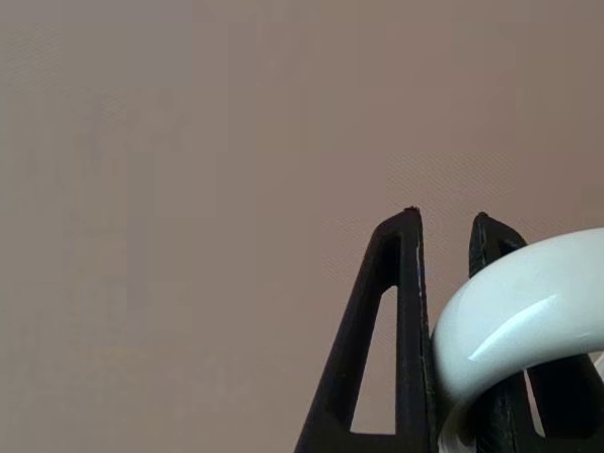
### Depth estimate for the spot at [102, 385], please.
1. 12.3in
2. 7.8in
1

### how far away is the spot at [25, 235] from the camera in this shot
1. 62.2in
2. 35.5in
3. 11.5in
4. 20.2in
3

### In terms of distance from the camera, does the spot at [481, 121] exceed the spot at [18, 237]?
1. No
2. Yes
1

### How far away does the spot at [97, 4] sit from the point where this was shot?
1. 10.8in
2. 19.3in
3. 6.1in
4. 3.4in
1

